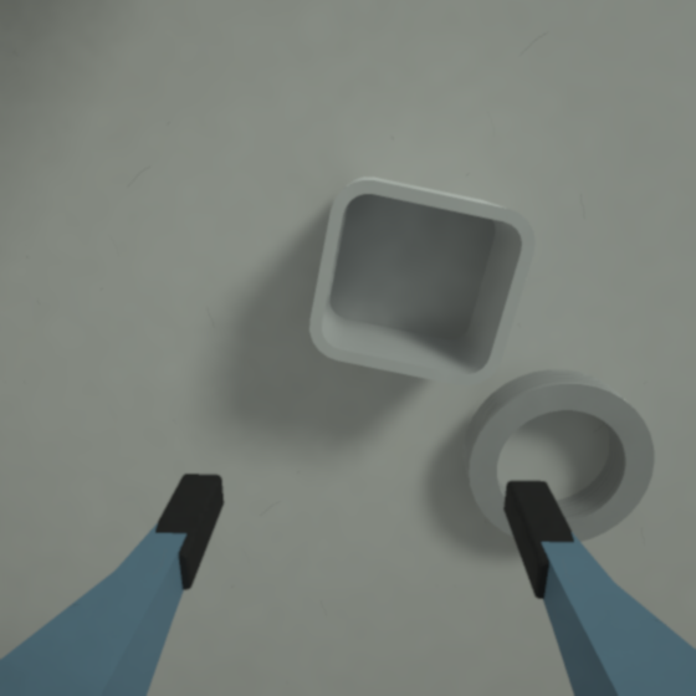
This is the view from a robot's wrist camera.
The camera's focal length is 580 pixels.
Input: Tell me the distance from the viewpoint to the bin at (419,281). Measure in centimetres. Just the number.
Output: 33.7
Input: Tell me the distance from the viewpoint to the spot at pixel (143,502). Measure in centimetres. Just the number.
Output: 39.3
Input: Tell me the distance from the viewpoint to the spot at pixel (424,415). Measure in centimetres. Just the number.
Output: 36.6
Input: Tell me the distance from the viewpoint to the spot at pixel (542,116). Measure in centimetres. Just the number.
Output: 31.0
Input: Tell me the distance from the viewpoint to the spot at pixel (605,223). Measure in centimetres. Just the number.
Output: 32.6
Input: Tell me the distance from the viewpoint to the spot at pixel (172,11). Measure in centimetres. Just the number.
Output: 30.1
